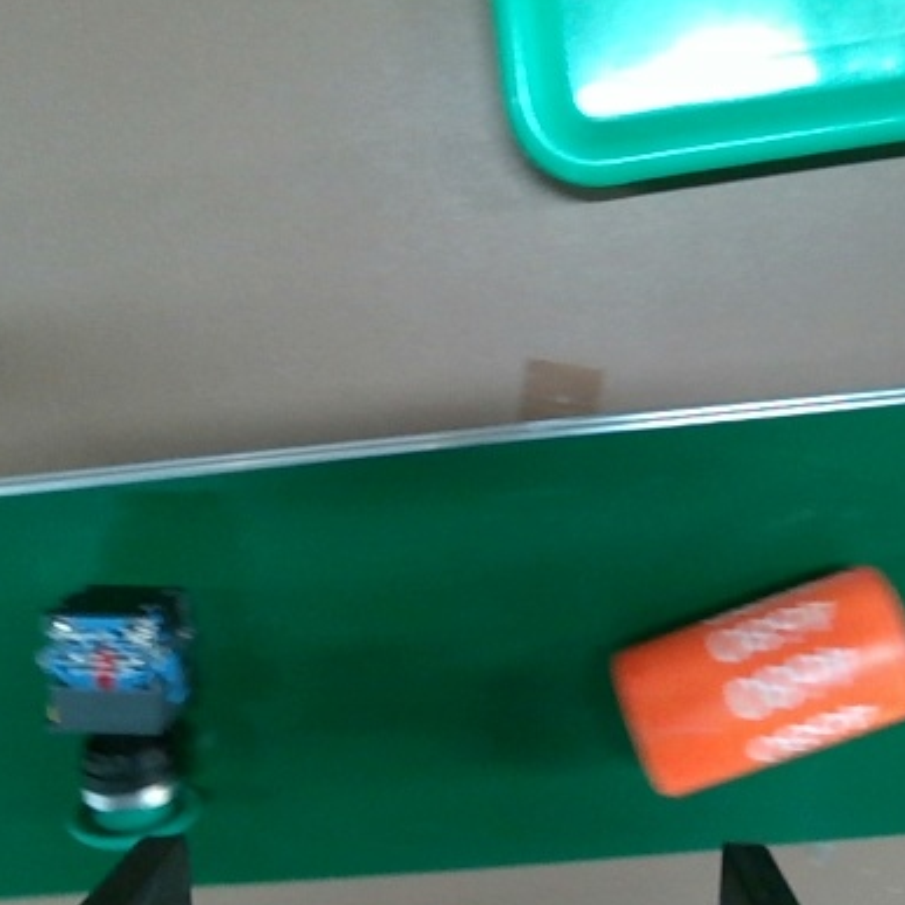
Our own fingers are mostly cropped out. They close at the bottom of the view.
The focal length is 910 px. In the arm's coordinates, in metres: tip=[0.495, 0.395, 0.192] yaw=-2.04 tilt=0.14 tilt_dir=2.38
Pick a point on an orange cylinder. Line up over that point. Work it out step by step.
Orange cylinder: pixel (775, 681)
Where the gripper would land: (501, 624)
Gap right in the picture ≈ 0.080 m
Gap up in the picture ≈ -0.004 m
Picture right, in the arm's axes = (cos(yaw), sin(yaw)) = (cos(-2.04), sin(-2.04)) = (-0.452, -0.892)
Picture up, in the arm's axes = (-sin(yaw), cos(yaw)) = (0.892, -0.452)
Move = gap right × picture right + gap up × picture up = 0.080 × (-0.452, -0.892) + (-0.004) × (0.892, -0.452) = (-0.040, -0.070) m
New position = tip + move = (0.495, 0.395) + (-0.040, -0.070) = (0.455, 0.325) m
Length of the move = √((-0.040)² + (-0.070)²) = 0.081 m
Lined up before moving (within 0.02 m)? 0.081 ≥ 0.02, so no
